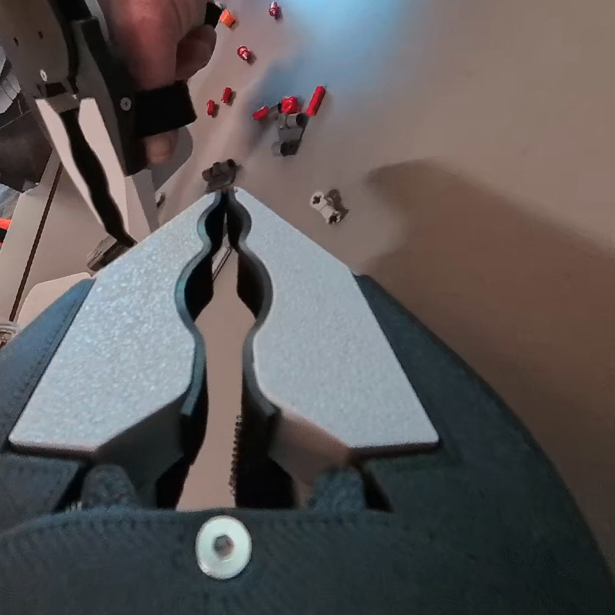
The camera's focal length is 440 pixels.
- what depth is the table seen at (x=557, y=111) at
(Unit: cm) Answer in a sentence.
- It's roughly 15.0 centimeters from the lens.
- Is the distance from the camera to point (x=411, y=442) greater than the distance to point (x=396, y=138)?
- Nope
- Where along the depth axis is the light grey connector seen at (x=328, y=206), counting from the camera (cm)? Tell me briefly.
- Somewhere near 19.1 centimeters.
